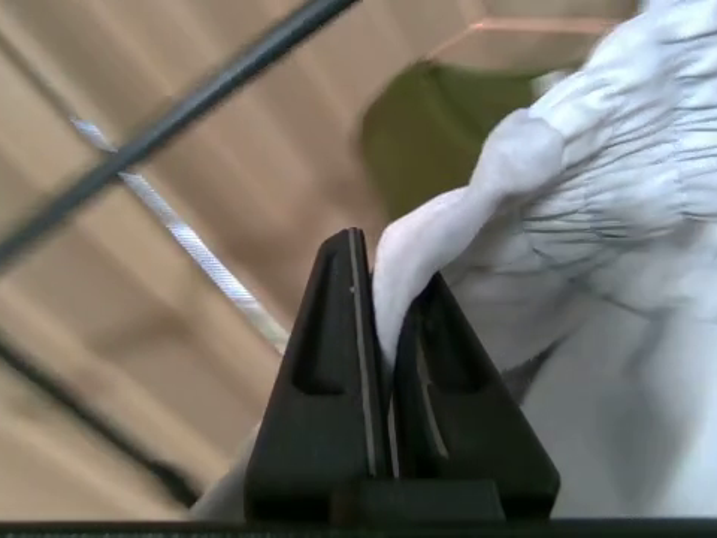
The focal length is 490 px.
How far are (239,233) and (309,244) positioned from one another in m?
0.09

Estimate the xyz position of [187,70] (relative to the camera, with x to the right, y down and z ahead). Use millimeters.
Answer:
(-171, -198, 477)

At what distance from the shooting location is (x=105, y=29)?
1.460 feet

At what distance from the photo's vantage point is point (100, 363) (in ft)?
2.01

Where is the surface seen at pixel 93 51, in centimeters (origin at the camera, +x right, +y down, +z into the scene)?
(-25.6, -21.1, 45.5)

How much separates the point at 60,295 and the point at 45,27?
0.960 feet

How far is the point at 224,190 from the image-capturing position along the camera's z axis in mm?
545

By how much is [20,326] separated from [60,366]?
0.232 feet

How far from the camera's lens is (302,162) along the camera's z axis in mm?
555

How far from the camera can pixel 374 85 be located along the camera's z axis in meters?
0.54

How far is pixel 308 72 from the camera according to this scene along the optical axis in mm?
517

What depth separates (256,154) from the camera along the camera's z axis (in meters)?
0.53

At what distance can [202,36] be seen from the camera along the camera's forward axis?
1.546 feet

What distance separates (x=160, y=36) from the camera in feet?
1.50

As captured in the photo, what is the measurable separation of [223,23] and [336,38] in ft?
0.38

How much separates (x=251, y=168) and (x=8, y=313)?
1.101ft

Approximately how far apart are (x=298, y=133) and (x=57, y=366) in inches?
16.45

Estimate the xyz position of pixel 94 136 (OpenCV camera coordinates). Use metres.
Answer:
(-0.272, -0.136, 0.486)
